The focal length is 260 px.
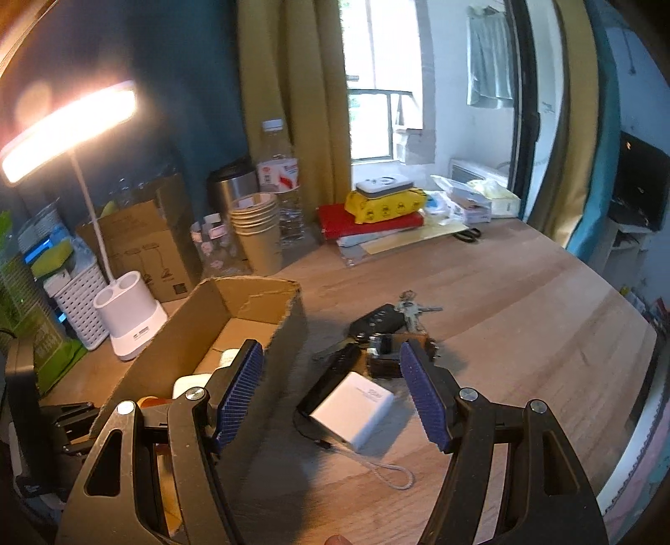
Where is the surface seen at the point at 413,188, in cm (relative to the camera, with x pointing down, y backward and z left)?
(-15.3, -42.8, -14.7)

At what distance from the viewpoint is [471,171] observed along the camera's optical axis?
1.863 meters

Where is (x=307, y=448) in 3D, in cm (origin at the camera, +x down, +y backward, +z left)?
(14.8, -18.5, 2.0)

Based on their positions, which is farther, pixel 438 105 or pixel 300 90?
pixel 438 105

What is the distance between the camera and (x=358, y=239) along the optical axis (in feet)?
1.432

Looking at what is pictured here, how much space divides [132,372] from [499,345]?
38.2 centimetres

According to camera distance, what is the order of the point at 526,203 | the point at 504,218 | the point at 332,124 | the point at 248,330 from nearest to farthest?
the point at 248,330 → the point at 332,124 → the point at 504,218 → the point at 526,203

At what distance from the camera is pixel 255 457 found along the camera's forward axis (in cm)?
17.7

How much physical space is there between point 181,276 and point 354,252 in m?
0.280

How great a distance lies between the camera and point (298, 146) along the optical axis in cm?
41.2

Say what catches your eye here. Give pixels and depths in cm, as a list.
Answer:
- white power bank [356,409]: 18.7 cm
- small dark wooden block [391,356]: 21.9 cm
- yellow pack [377,214]: 41.7 cm
- box [234,310]: 31.0 cm

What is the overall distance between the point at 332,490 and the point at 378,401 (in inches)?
3.37

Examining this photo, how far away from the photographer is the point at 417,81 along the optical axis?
164.4 cm

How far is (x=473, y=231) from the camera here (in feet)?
1.433

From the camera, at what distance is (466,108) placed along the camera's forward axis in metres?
1.740

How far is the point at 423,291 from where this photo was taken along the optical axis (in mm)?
330

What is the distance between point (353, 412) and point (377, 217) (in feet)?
1.037

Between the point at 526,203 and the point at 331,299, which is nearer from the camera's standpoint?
the point at 331,299
